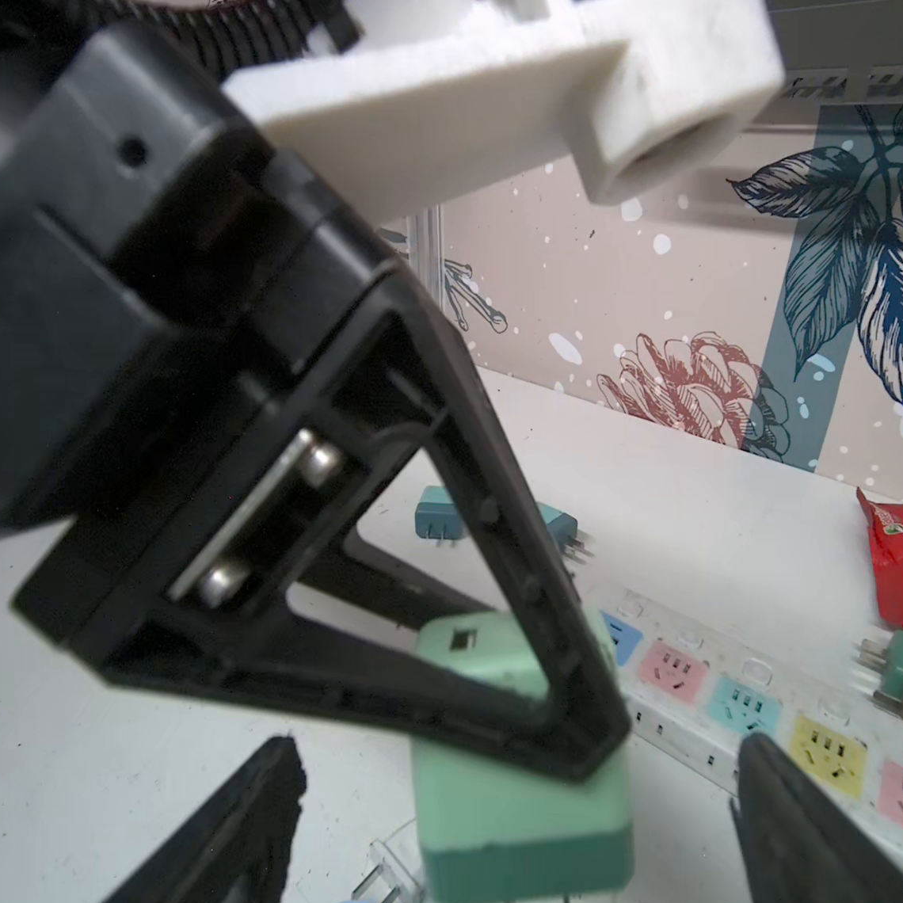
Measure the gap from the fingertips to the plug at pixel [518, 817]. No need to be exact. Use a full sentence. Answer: The straight-line distance between the gripper tips and the plug at pixel [518, 817] is 1 cm.
